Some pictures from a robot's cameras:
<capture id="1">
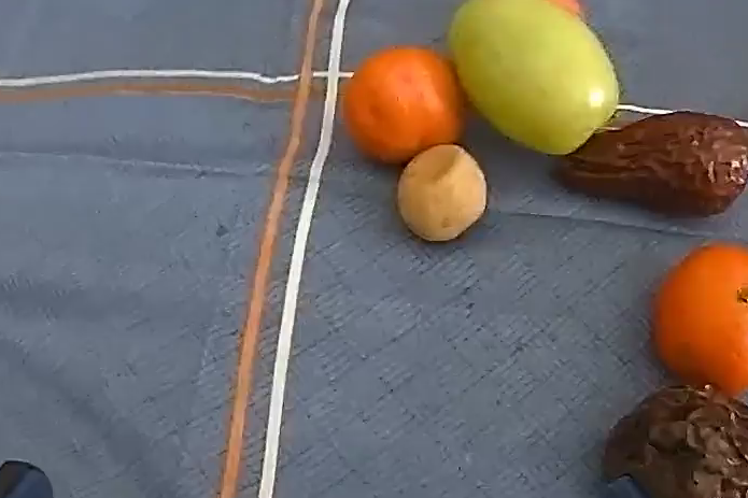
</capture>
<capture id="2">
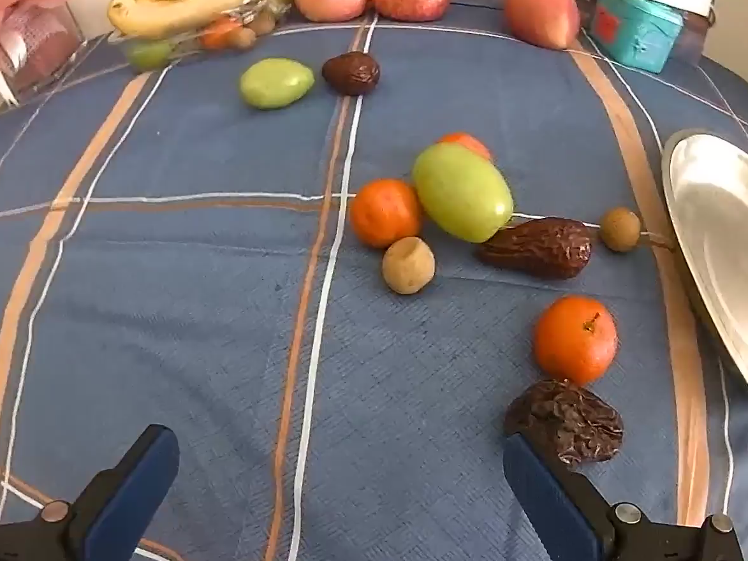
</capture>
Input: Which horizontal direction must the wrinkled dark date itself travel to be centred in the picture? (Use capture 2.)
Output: left
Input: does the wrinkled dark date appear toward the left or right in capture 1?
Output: right
